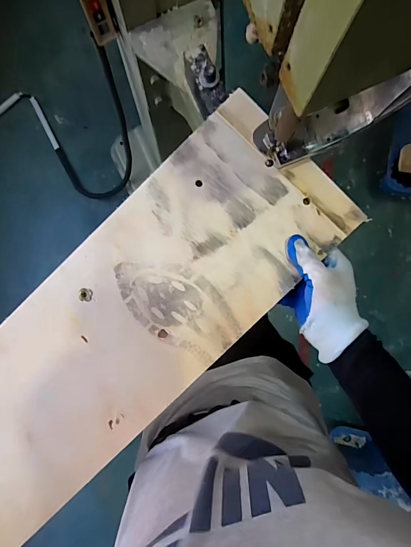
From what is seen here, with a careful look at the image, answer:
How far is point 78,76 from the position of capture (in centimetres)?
147.1

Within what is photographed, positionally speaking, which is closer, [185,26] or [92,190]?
[185,26]

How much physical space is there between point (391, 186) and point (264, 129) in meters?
1.176

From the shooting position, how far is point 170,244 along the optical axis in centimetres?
40.5

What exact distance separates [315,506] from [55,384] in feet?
1.046

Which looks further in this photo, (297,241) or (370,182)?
(370,182)

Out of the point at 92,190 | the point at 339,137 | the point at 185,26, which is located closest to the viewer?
the point at 339,137

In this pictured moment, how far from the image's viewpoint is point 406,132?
135.9cm

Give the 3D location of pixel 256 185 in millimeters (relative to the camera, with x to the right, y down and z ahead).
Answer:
(61, -107, 411)

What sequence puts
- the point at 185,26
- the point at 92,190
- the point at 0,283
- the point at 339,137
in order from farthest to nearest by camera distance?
the point at 92,190 → the point at 0,283 → the point at 185,26 → the point at 339,137

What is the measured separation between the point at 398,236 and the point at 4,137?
1.724 metres

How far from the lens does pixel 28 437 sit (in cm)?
38.4

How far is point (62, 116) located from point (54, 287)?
1.367 meters

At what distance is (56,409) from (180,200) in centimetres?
30.5

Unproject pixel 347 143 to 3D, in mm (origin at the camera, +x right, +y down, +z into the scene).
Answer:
(586, -538, 1448)

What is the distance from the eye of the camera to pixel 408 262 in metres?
1.427

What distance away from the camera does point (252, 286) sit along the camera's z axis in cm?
40.7

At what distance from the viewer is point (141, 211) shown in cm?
40.4

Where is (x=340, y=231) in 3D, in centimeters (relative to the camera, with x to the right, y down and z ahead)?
(16.1, -4.9, 41.0)

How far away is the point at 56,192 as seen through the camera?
1412 mm

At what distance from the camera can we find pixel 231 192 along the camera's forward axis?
410 mm

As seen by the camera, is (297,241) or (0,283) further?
(0,283)

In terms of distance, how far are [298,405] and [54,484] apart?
36.9cm
